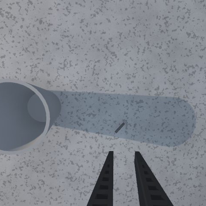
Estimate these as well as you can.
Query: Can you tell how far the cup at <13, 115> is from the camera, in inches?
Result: 7.3 inches
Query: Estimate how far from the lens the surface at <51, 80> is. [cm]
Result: 21.4 centimeters
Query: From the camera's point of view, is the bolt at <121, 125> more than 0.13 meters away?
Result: yep
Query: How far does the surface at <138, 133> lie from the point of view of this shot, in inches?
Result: 8.8 inches
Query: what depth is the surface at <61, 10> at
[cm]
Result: 20.6 centimeters
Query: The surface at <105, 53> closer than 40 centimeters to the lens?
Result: yep
